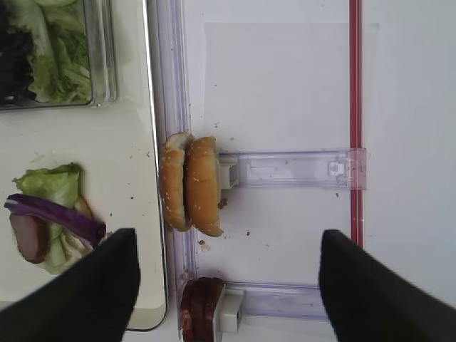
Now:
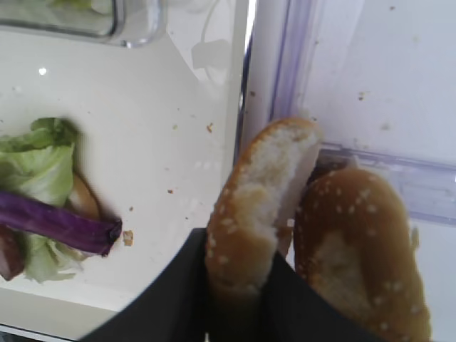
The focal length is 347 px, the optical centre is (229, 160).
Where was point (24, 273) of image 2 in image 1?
[44, 262]
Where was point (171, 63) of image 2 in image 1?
[126, 124]
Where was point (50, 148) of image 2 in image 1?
[66, 174]
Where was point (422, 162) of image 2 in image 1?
[255, 154]
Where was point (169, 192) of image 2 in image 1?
[131, 198]
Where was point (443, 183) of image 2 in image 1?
[270, 164]
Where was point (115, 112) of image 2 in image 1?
[101, 154]
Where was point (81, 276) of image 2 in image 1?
hidden
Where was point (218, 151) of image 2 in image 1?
[154, 167]
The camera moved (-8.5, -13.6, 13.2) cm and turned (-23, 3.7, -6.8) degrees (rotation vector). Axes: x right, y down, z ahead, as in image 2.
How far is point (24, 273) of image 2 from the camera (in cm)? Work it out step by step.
Match in image 1: (44, 262)
Lens distortion: small
With the camera's turn undone = (44, 262) rotated by (23, -3.7, 6.8) degrees = (16, 97)
Disparity in y = 97 - 273 = -176 px
Pixels from centre = 97 - 160 = -63 px
Depth = (focal length * move down - pixels from centre * move ahead) / disparity = (347 * (-13.6) - (-63) * 13.2) / (-176) = (-4719.2 - (-831.6)) / (-176) = -3887.6 / (-176) = 22.1 cm
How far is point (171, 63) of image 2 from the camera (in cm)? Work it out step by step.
Match in image 1: (126, 124)
Lens distortion: small
With the camera's turn undone = (126, 124) rotated by (23, -3.7, 6.8) degrees = (99, -51)
Disparity in y = -51 - 63 = -114 px
Pixels from centre = -51 - 160 = -211 px
Depth = (focal length * move down - pixels from centre * move ahead) / disparity = (347 * (-13.6) - (-211) * 13.2) / (-114) = (-4719.2 - (-2785.2)) / (-114) = -1934 / (-114) = 17.0 cm
